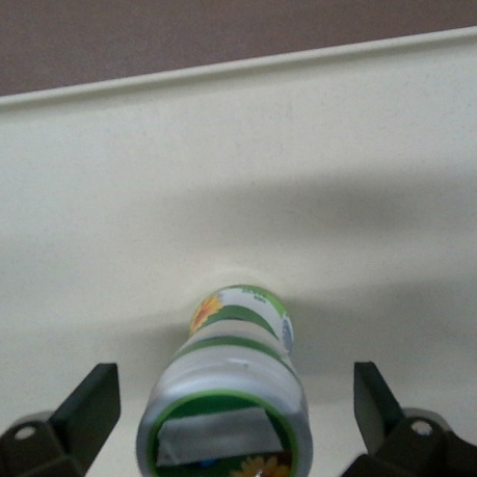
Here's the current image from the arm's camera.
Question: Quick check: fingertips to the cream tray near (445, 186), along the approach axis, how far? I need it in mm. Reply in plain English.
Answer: 41 mm ahead.

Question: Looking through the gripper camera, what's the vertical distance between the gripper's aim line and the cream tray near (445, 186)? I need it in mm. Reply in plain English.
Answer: Roughly 68 mm up.

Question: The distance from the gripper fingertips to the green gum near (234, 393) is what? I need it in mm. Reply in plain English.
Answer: 40 mm away.

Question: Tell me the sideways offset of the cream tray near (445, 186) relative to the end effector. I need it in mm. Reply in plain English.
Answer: Approximately 94 mm right.

